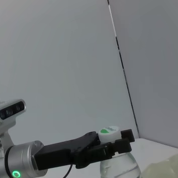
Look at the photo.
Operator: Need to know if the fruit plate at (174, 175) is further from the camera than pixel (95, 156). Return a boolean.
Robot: True
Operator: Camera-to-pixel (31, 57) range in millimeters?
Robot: 881
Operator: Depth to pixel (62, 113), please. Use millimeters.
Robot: 917
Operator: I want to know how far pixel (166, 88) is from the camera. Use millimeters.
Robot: 811
